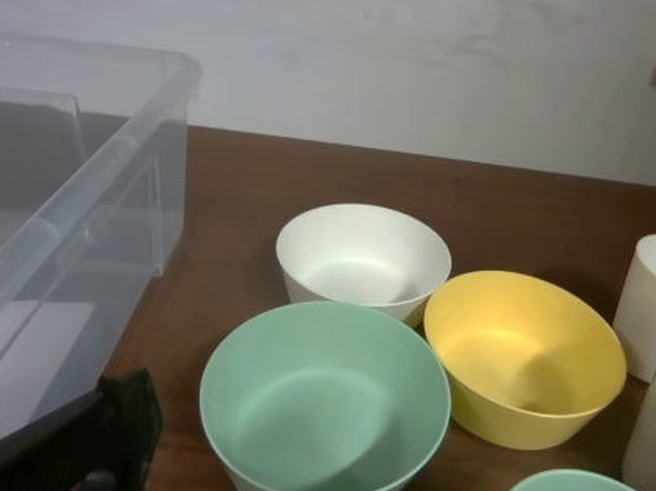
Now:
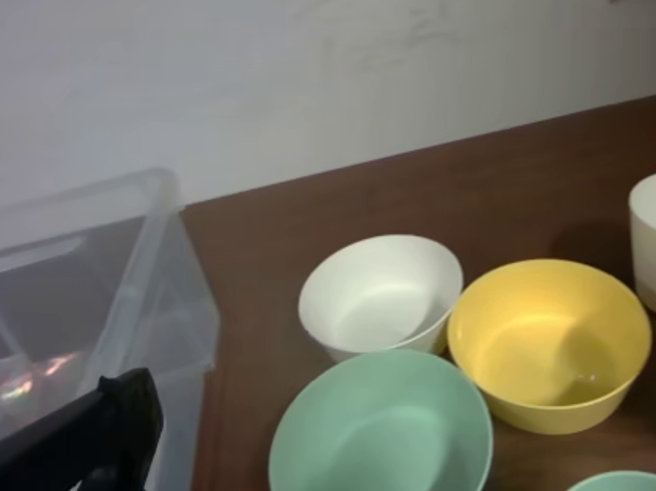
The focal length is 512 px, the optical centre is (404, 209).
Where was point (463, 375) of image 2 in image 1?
[432, 351]
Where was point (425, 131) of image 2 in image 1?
[439, 140]
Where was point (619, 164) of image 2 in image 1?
[613, 231]
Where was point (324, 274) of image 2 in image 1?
[313, 220]
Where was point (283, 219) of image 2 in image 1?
[275, 169]
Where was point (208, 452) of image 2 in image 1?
[128, 352]
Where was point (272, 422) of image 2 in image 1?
[208, 345]
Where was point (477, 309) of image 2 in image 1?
[455, 302]
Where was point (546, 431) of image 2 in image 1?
[492, 439]
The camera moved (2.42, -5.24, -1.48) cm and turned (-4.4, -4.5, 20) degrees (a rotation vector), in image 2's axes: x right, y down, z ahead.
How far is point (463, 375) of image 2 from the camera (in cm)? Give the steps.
In image 1: (432, 351)
Lens distortion: small
Without the rotation = (432, 351) rotated by (4.4, 4.5, -20) degrees = (511, 287)
Disparity in y = 287 - 375 = -88 px
Pixels from centre = 287 - 209 = 78 px
Depth = (focal length · move down - pixels from centre · move ahead) / disparity = (512 · (-5.24) - 78 · (-1.48)) / (-88) = (-2682.88 - (-115.44)) / (-88) = -2567.44 / (-88) = 29.2 cm
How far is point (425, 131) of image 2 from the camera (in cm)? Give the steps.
In image 1: (439, 140)
Lens distortion: small
Without the rotation = (439, 140) rotated by (4.4, 4.5, -20) degrees = (446, 85)
Disparity in y = 85 - 131 = -46 px
Pixels from centre = 85 - 209 = -124 px
Depth = (focal length · move down - pixels from centre · move ahead) / disparity = (512 · (-5.24) - (-124) · (-1.48)) / (-46) = (-2682.88 - 183.52) / (-46) = -2866.4 / (-46) = 62.3 cm
